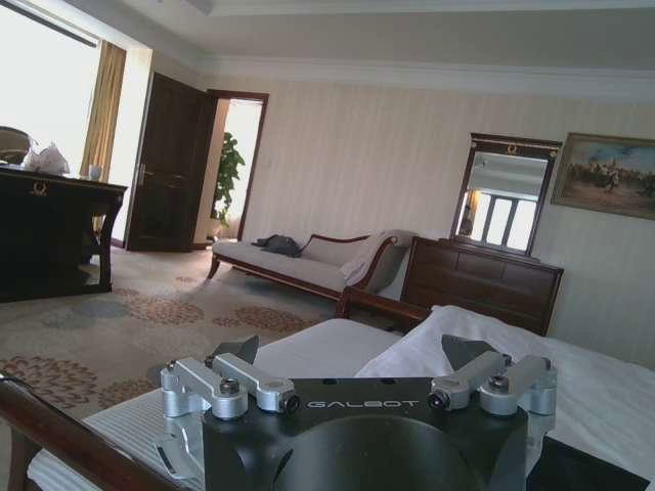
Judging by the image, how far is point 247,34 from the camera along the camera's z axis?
152.99 inches

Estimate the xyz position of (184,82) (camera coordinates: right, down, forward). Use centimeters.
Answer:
(-166.2, -196.4, 468.2)

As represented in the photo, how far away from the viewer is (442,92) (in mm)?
3698

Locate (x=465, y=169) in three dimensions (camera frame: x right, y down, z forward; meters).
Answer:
(1.234, -0.730, 3.605)

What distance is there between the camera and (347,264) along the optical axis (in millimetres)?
3654

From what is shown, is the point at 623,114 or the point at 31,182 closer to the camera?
the point at 31,182

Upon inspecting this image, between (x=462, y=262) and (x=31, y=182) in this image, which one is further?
(x=462, y=262)

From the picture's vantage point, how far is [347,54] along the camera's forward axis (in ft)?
12.727

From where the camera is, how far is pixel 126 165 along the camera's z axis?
4383 mm

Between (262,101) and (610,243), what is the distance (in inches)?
143.30

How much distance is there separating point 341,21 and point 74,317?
9.475 ft

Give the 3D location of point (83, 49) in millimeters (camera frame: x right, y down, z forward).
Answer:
(-2764, -2281, 4544)

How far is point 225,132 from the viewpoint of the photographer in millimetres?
5263

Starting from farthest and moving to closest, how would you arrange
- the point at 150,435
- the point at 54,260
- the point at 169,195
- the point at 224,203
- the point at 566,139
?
the point at 224,203, the point at 169,195, the point at 566,139, the point at 54,260, the point at 150,435

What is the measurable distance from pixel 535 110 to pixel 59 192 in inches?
143.05

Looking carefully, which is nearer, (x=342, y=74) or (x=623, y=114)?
(x=623, y=114)

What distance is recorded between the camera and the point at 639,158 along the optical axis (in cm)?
306.6

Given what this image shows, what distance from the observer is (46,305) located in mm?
2478

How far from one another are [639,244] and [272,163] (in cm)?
344.9

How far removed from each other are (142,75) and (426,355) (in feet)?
14.481

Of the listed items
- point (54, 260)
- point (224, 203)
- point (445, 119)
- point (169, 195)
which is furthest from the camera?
point (224, 203)

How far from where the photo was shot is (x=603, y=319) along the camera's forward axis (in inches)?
124.91

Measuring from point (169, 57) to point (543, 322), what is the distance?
450.1cm
